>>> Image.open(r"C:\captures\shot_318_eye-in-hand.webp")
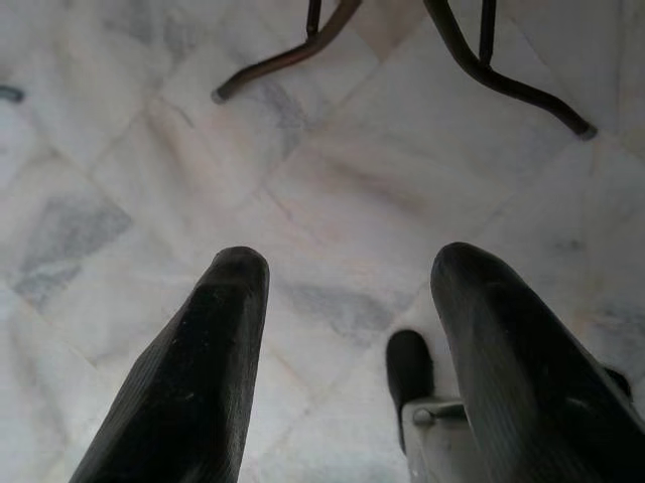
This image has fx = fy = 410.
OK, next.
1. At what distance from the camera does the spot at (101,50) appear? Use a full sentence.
In camera coordinates, the spot at (101,50) has a depth of 33.2 inches.
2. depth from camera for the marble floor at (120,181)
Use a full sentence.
In this image, the depth of the marble floor at (120,181) is roughly 30.3 inches.
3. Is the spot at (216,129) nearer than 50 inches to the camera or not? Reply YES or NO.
YES
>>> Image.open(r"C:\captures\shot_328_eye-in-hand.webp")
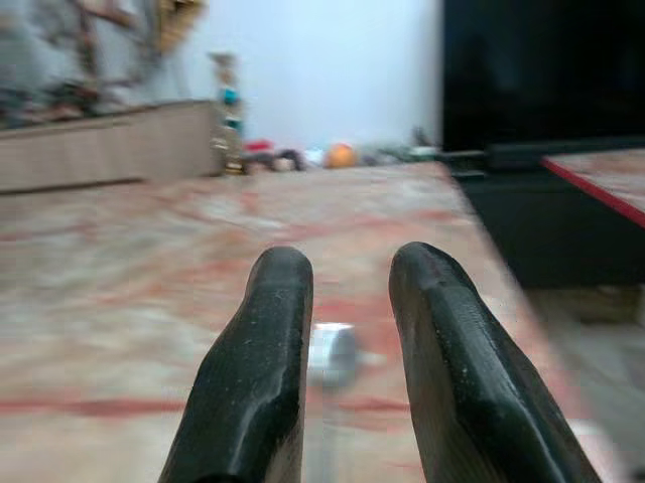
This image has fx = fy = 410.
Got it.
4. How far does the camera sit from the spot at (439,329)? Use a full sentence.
As far as I can tell, the spot at (439,329) is 2.6 inches from the camera.
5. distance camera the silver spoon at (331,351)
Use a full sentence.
The camera's distance to the silver spoon at (331,351) comes out to 11.8 inches.
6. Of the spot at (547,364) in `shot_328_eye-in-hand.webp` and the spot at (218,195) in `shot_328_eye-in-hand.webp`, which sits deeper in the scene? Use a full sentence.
Of the spot at (547,364) in `shot_328_eye-in-hand.webp` and the spot at (218,195) in `shot_328_eye-in-hand.webp`, the one farther from the camera is the spot at (218,195) in `shot_328_eye-in-hand.webp`.
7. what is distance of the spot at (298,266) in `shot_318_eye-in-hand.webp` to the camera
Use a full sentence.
From the lens, the spot at (298,266) in `shot_318_eye-in-hand.webp` is about 27.6 inches away.
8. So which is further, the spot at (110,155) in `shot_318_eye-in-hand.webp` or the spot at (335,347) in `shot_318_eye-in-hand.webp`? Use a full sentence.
Between the spot at (110,155) in `shot_318_eye-in-hand.webp` and the spot at (335,347) in `shot_318_eye-in-hand.webp`, the one lying at greater depth is the spot at (110,155) in `shot_318_eye-in-hand.webp`.
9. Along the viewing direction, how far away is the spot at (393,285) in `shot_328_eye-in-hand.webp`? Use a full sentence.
The camera is separated from the spot at (393,285) in `shot_328_eye-in-hand.webp` by 4.3 inches.
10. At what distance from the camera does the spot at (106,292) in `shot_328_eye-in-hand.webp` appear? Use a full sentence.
Looking through the camera, the spot at (106,292) in `shot_328_eye-in-hand.webp` is about 17.6 inches away.
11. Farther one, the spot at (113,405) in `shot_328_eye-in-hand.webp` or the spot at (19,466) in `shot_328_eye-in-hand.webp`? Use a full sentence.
Between the spot at (113,405) in `shot_328_eye-in-hand.webp` and the spot at (19,466) in `shot_328_eye-in-hand.webp`, the object deeper in the scene is the spot at (113,405) in `shot_328_eye-in-hand.webp`.
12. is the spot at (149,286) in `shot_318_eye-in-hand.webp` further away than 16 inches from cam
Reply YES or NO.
YES
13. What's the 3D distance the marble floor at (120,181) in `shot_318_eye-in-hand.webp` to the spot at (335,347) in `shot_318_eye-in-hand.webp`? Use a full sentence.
Taking depth into account, the marble floor at (120,181) in `shot_318_eye-in-hand.webp` and the spot at (335,347) in `shot_318_eye-in-hand.webp` are 19.9 inches apart.
